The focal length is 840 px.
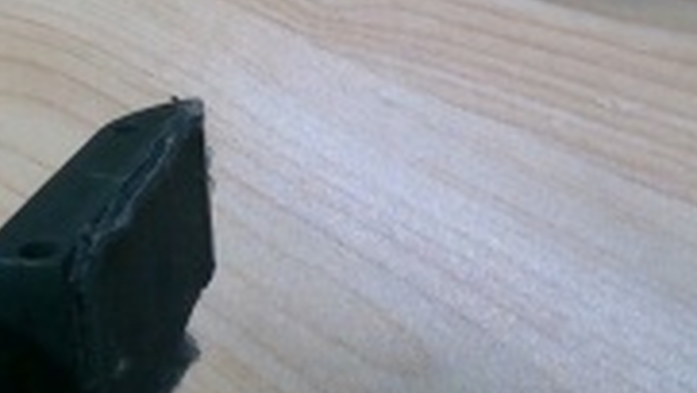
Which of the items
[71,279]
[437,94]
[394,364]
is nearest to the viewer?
[71,279]

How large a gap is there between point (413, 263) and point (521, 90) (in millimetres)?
42

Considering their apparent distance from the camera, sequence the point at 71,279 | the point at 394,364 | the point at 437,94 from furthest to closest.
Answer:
the point at 437,94 → the point at 394,364 → the point at 71,279

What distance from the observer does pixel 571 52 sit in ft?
0.535

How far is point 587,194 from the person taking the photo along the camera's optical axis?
14.5cm

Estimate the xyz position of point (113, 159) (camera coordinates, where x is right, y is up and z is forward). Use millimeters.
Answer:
(-23, 4, 85)

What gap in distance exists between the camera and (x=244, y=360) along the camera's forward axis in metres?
0.136

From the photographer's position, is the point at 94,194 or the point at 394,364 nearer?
the point at 94,194

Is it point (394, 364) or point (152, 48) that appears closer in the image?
point (394, 364)

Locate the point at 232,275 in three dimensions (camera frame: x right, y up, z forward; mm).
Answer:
(-19, -13, 144)

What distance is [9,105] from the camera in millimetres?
167

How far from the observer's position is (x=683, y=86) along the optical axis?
15.6 centimetres

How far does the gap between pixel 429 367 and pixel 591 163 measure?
4.8 cm

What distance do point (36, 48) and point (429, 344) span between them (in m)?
0.102

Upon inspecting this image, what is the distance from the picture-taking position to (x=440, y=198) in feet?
0.485

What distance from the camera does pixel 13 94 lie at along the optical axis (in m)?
0.169

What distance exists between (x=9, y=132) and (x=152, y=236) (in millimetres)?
94

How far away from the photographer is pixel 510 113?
156 mm

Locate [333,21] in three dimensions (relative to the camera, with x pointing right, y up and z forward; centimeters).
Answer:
(-0.3, 3.6, 17.2)

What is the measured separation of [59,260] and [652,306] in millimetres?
98

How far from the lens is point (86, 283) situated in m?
0.069

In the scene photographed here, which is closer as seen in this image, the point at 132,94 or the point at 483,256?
the point at 483,256

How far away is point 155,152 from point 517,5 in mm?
106
